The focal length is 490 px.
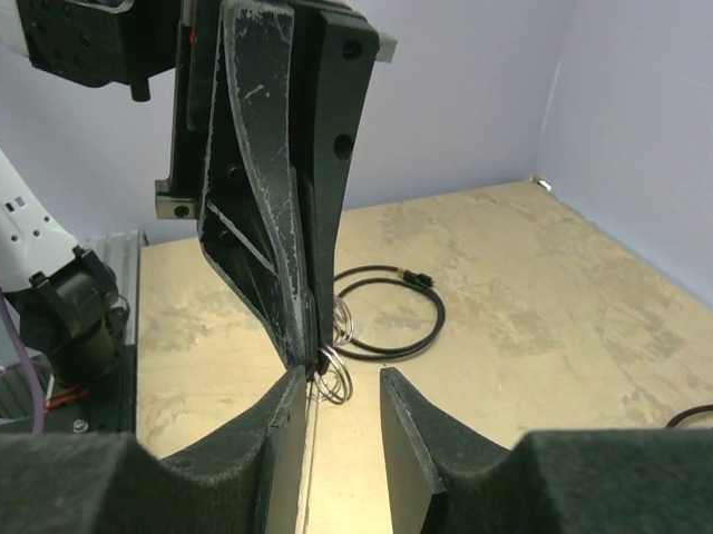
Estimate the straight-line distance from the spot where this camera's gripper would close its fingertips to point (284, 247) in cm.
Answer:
4.2

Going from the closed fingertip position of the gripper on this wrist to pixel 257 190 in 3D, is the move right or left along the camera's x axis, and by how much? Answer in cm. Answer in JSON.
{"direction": "left", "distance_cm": 2.9}

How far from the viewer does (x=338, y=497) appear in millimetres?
426

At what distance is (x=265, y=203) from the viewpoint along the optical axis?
0.161 metres

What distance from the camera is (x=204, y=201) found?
19.2 cm

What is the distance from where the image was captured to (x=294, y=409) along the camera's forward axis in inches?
4.03

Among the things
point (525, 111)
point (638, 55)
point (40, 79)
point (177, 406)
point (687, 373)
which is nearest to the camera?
point (177, 406)

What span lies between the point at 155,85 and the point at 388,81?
34.5 centimetres

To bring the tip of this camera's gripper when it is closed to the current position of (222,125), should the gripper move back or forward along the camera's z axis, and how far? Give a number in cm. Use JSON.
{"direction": "forward", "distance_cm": 2.8}

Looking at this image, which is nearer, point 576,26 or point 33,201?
point 33,201

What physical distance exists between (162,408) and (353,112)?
0.439 metres

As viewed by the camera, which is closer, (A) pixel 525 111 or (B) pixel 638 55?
(B) pixel 638 55

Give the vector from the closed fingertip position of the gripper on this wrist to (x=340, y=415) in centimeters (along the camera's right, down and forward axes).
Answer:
(-1.3, 12.5, 35.0)

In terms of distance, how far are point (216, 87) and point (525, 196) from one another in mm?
799

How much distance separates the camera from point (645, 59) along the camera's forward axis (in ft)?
2.260

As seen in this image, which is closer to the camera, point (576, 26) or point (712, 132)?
point (712, 132)

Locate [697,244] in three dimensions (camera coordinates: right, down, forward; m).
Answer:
(0.466, -0.031, 0.661)

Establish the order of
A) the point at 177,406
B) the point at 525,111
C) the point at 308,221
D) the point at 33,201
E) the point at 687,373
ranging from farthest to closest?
the point at 525,111, the point at 687,373, the point at 177,406, the point at 33,201, the point at 308,221

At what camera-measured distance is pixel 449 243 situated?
75.6 centimetres

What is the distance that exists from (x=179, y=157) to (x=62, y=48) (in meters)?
0.125

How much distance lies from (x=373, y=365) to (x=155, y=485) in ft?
1.722

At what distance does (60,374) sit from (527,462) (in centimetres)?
57.4

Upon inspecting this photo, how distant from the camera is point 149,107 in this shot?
0.672m

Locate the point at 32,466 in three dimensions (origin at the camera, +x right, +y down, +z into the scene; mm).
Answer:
(-22, 13, 32)

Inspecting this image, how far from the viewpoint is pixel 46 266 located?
1.424 feet

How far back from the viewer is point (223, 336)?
0.591m

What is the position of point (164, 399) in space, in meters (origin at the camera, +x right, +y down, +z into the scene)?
(-0.207, 0.143, 0.513)
